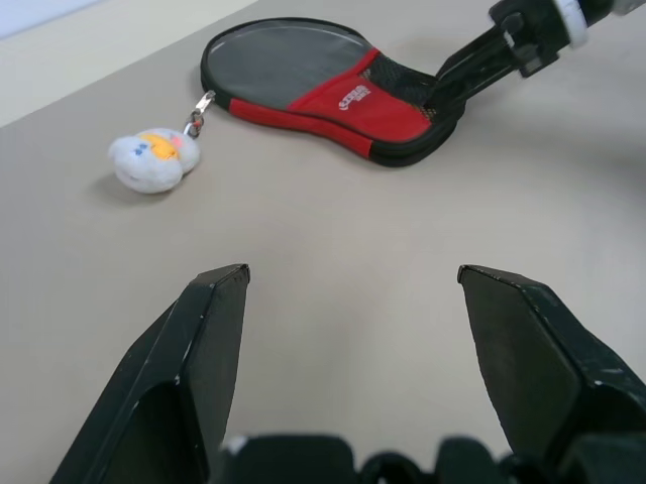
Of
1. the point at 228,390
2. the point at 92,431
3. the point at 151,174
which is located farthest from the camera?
the point at 151,174

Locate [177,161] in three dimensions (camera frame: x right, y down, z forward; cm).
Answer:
(-10.2, -5.7, 27.7)

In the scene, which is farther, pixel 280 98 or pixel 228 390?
pixel 280 98

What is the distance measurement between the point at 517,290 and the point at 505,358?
1.4 centimetres

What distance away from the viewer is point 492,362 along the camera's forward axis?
3.38 inches

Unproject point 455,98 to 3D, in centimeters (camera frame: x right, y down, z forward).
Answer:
(10.5, -11.6, 31.5)

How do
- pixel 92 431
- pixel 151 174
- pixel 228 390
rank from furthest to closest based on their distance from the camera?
pixel 151 174 → pixel 228 390 → pixel 92 431

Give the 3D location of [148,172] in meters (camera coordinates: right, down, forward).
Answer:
(-0.115, -0.047, 0.261)

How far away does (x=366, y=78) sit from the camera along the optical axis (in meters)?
0.35

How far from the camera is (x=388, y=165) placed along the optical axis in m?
0.31

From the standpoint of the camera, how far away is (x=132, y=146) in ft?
0.85

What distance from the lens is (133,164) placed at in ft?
0.84

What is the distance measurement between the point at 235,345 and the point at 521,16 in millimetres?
309

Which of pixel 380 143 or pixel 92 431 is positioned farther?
pixel 380 143

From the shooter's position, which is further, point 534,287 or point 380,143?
point 380,143

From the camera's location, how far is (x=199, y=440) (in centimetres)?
6.3

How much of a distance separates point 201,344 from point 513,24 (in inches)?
12.54

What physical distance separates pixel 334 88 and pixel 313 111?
3.9cm

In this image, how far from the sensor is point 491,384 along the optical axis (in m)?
0.09

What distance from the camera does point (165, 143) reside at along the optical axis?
10.70 inches

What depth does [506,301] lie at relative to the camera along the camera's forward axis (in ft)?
0.26

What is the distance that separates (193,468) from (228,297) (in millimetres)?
31

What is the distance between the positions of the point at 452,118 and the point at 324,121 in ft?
0.34
